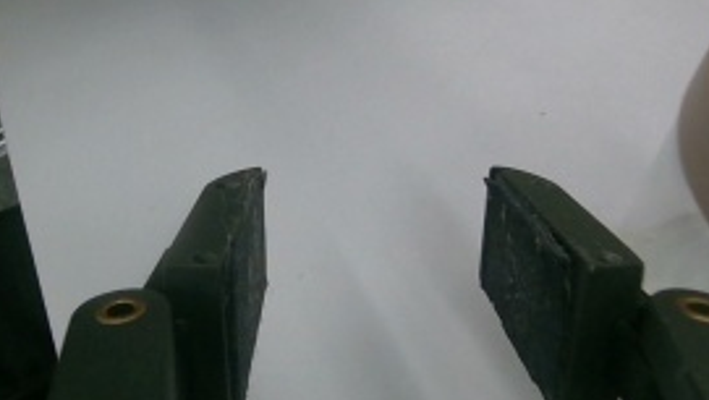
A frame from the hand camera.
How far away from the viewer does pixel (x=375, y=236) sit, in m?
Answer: 0.190 m.
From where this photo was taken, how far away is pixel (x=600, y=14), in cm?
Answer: 23.0 cm.
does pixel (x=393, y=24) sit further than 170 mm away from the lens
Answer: Yes.
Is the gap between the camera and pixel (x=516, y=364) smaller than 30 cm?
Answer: Yes.
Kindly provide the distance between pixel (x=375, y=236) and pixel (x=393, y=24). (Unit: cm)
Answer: 10.2 cm.
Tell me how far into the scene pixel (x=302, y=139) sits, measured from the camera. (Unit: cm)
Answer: 21.6 cm.
